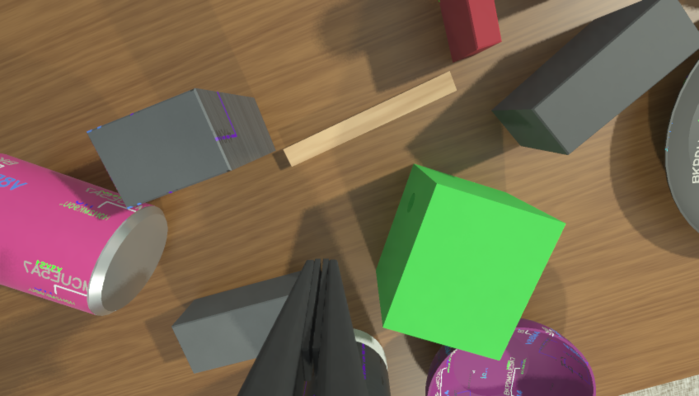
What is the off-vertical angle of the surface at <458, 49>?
Roughly 0 deg
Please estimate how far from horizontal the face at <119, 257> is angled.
Roughly 90 deg
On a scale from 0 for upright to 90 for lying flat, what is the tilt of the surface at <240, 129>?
Roughly 0 deg
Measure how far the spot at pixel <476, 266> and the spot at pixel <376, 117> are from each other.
Roughly 0.113 m
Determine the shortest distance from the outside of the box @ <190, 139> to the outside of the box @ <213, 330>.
Roughly 0.089 m
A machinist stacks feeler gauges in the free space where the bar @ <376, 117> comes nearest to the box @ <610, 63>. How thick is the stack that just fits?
Roughly 0.029 m
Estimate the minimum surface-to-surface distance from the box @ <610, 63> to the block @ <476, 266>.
Roughly 0.034 m
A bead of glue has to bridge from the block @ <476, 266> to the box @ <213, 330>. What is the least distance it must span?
Roughly 0.053 m
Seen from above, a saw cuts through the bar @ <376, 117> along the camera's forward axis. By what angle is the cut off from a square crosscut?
Roughly 25 deg
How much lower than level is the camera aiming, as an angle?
Roughly 76 deg
